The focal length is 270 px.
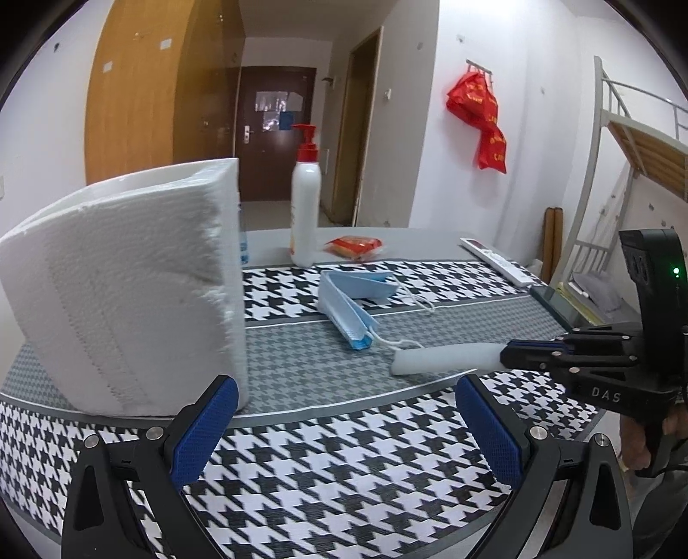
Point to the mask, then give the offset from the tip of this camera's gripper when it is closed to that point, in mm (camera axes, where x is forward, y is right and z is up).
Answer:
[352,308], offset (122, 7, 26)

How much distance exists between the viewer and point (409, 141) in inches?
50.56

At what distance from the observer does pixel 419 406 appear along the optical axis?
0.198 meters

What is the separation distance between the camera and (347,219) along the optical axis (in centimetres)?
285.4

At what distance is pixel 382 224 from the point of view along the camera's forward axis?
5.690 ft

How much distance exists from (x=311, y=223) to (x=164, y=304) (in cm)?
25.4

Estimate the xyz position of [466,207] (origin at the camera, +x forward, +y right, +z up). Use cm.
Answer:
(144.7, 74.6, 56.4)

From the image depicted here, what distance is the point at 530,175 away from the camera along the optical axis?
1420 millimetres

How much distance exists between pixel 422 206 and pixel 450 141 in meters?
0.421

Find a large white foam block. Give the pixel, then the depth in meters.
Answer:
[124, 297], 0.098 meters

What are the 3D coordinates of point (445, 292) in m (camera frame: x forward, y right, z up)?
(0.358, 0.142, 0.010)

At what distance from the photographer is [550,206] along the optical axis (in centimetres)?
163.5

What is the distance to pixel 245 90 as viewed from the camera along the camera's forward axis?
2521 mm

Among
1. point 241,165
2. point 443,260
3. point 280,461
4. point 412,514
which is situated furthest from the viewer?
point 241,165

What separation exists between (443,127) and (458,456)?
4.834 feet

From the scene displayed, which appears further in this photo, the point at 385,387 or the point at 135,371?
the point at 385,387

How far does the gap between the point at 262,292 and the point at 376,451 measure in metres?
0.225

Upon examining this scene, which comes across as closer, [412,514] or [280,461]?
[412,514]

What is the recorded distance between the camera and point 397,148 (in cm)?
141.4
